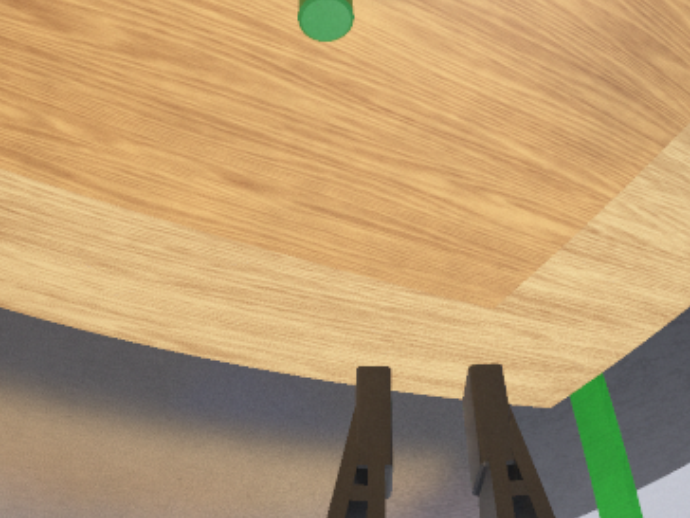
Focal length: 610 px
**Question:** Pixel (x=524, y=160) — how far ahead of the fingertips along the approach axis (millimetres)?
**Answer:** 252

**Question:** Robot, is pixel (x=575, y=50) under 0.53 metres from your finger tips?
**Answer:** yes

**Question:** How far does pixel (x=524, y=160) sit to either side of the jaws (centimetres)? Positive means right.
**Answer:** 8.6

